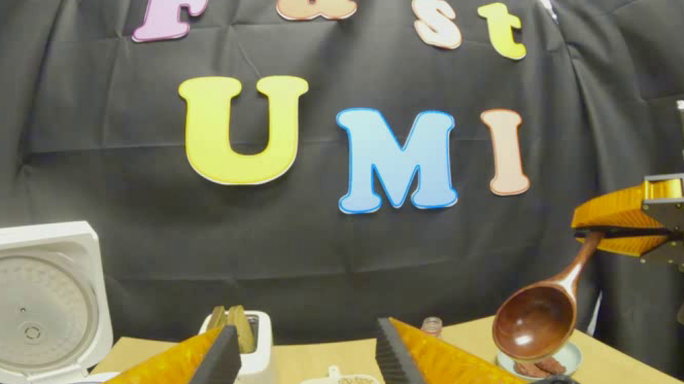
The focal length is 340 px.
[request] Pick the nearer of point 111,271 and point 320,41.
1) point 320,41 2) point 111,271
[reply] 2
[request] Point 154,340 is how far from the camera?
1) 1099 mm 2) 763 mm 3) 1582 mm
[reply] 2
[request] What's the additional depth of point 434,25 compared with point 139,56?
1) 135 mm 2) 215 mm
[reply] 2
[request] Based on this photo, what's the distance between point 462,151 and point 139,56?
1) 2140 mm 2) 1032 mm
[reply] 2
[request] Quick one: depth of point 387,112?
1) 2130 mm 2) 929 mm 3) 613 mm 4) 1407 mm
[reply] 2
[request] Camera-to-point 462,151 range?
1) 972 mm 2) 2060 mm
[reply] 1
